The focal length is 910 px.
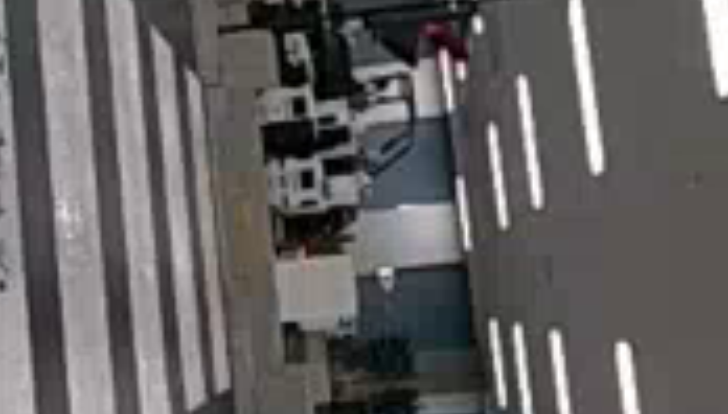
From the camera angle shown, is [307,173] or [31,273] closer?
[31,273]

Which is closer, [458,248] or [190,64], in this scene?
[190,64]

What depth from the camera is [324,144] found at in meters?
10.086

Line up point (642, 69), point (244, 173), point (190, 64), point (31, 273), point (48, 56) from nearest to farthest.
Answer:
point (31, 273) → point (48, 56) → point (642, 69) → point (190, 64) → point (244, 173)

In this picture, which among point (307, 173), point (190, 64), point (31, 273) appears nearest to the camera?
point (31, 273)

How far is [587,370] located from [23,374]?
19.067 ft

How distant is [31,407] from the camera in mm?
2751

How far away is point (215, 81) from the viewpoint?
6.806 meters

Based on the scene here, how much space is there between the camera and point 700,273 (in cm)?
493.9

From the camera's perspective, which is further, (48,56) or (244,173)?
(244,173)

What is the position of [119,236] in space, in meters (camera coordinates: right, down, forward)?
(-1.110, 0.131, 3.999)

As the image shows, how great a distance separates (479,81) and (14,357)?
972.3 cm

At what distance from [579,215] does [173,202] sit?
3466mm

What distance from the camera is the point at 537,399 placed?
32.806 ft

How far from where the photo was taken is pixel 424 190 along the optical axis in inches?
622.55

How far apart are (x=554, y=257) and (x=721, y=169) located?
403.4cm

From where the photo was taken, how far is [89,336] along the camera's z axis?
342.0 cm

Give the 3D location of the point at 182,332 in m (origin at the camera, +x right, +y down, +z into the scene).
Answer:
(-1.034, 0.710, 5.039)

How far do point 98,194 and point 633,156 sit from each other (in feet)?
11.278

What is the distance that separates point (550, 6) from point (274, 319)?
339.1 centimetres

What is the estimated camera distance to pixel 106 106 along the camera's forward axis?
13.219 ft

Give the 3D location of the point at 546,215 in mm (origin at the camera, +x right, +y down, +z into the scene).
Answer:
(1580, 83, 8776)

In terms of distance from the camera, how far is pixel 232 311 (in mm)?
6808
